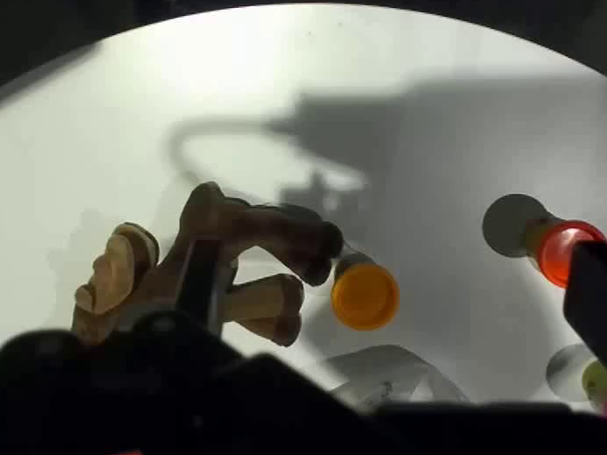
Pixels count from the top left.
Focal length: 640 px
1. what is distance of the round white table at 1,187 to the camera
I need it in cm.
Maybe 52.1 cm.
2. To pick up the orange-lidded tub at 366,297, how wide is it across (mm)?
Looks like 53 mm.
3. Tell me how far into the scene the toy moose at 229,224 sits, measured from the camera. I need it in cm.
About 47.4 cm.
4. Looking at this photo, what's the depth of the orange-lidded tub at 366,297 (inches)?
That's 18.6 in.
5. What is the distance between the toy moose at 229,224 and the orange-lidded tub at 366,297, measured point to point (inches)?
Just about 4.5 in.
